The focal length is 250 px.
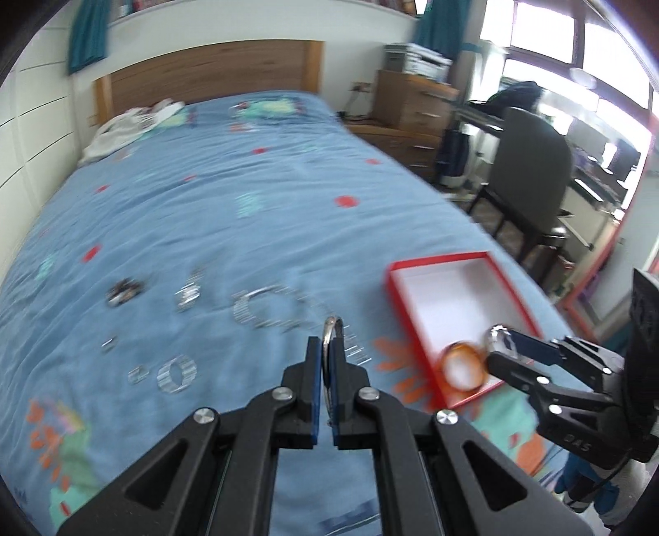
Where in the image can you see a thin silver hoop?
(332,330)

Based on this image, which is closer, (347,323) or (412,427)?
(412,427)

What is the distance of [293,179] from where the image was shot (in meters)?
0.576

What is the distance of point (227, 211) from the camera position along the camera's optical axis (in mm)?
456

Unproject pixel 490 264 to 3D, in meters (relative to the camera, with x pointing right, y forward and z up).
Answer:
(0.285, 0.373, 0.024)

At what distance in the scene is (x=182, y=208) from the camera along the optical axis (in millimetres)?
453

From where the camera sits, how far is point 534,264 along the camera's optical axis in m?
1.132

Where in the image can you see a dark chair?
(531, 165)

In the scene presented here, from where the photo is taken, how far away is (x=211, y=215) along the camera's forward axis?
0.442m

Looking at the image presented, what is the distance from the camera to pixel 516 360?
132 mm

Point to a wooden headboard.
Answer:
(206, 70)

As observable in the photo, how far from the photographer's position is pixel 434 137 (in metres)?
1.558

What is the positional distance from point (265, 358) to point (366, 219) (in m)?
0.325

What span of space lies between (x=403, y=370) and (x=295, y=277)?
0.628ft

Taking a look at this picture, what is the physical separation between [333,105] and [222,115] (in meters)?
0.923

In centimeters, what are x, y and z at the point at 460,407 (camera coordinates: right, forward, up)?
(16.0, 24.2, -15.4)

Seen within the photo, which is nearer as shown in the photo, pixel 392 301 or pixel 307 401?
pixel 307 401

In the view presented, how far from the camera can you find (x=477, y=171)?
61.91 inches

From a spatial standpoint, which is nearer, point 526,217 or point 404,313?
point 404,313
